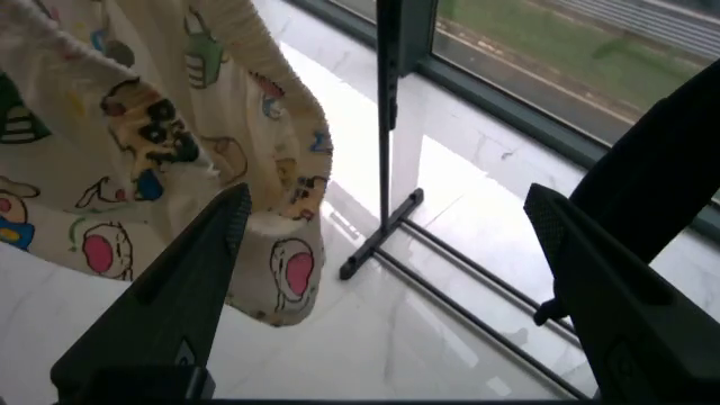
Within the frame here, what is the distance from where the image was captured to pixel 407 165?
135.6 cm

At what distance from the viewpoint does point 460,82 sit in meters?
1.52

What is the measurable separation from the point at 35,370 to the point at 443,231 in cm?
122.4

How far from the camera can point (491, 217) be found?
121.7 centimetres

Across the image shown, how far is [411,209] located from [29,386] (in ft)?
3.85

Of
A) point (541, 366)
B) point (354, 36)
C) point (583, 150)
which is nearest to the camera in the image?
point (541, 366)

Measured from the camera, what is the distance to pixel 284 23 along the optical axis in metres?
1.92

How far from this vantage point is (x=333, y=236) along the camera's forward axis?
1192mm

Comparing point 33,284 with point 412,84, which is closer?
point 33,284

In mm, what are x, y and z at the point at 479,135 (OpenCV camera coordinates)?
(480, -265, 1436)

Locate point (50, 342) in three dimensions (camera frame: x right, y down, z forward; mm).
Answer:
(-863, 392, 997)

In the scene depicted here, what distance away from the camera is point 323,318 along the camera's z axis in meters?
1.04

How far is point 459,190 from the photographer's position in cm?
128.6

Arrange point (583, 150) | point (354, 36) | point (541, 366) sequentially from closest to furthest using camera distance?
point (541, 366)
point (583, 150)
point (354, 36)

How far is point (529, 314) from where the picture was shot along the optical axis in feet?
3.37

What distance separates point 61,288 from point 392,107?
112.8cm

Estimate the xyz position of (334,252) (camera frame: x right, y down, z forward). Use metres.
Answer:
(-0.075, 0.159, 1.159)

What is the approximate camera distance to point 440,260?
114.1cm

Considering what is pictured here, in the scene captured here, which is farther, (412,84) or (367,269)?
(412,84)

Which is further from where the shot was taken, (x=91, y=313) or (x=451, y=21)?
(x=451, y=21)

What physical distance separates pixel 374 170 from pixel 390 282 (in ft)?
1.44

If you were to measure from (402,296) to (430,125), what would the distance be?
73.3 cm

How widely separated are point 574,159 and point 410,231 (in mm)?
674
